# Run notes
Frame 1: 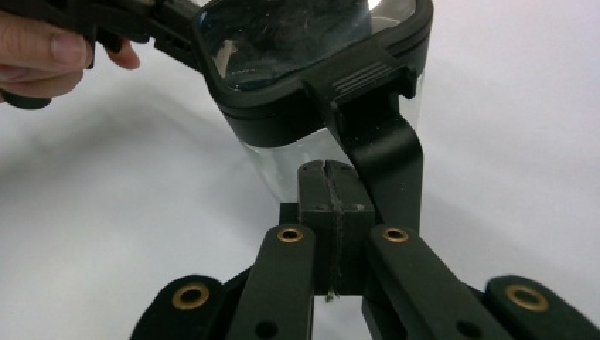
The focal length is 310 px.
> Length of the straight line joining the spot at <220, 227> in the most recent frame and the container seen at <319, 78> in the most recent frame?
107 millimetres
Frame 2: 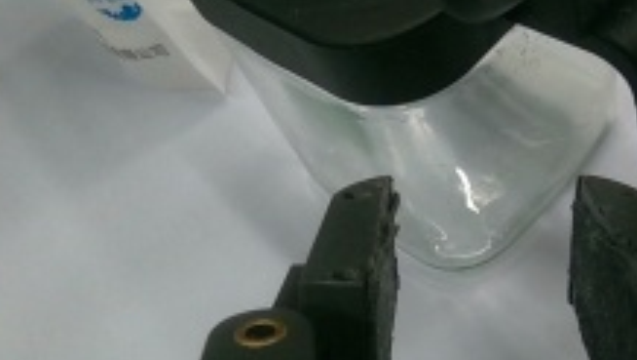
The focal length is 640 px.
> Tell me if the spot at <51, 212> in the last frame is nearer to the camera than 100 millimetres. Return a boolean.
false
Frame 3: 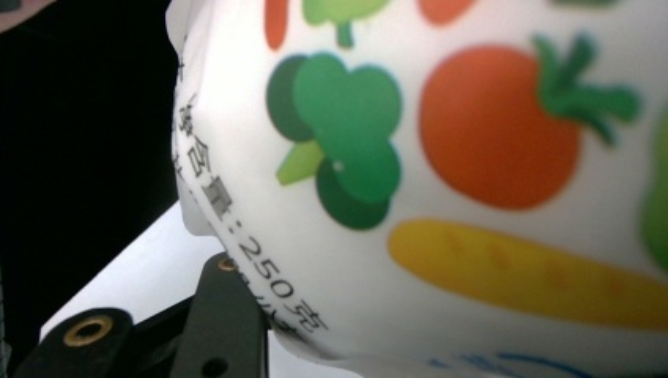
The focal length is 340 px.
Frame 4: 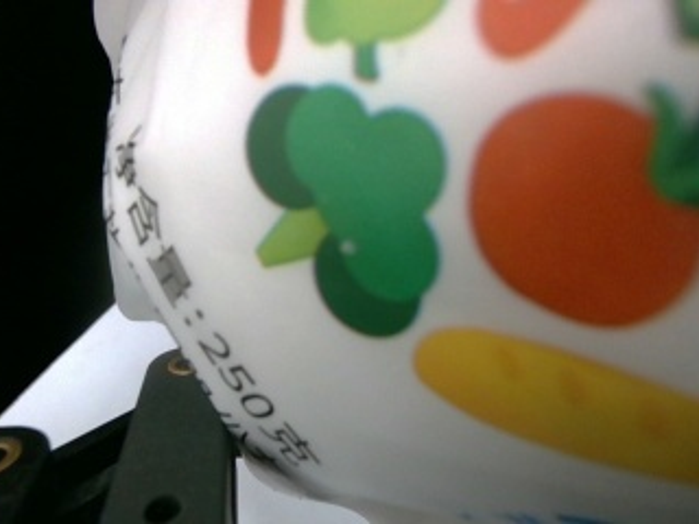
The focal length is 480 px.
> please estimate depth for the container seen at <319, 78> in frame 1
91 millimetres
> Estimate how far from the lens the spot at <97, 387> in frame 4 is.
296 millimetres
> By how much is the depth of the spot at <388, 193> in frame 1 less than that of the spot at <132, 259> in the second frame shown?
118 millimetres
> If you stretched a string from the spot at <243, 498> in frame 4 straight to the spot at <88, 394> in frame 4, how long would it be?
175 millimetres
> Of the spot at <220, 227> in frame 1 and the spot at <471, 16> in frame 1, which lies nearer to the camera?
the spot at <220, 227> in frame 1
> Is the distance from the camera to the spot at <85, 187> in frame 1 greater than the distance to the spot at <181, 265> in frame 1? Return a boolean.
true
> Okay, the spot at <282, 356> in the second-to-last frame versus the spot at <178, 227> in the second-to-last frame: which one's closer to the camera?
the spot at <282, 356> in the second-to-last frame
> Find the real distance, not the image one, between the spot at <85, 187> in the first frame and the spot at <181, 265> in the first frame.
105 millimetres
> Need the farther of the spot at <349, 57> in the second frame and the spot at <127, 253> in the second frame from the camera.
the spot at <127, 253> in the second frame
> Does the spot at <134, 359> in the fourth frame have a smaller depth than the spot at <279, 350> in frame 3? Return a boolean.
false
